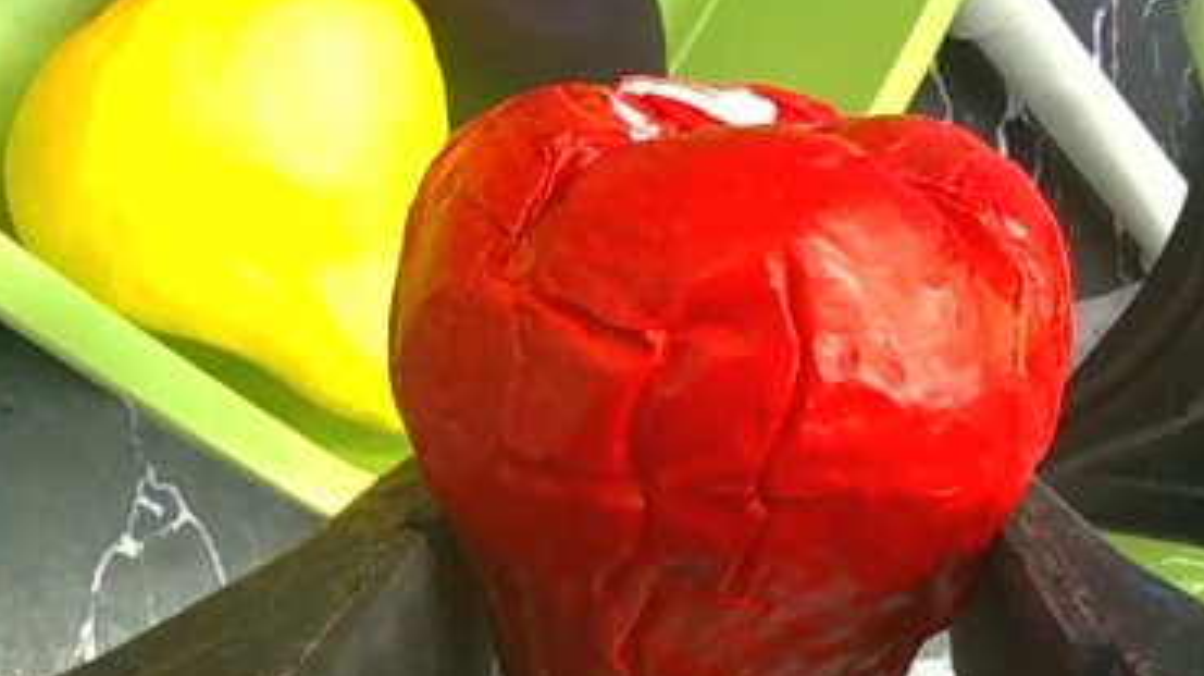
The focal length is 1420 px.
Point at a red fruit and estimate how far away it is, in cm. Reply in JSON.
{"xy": [725, 351], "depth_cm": 9.9}
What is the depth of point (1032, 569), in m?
0.102
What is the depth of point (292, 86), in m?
0.224
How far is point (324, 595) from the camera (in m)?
0.096
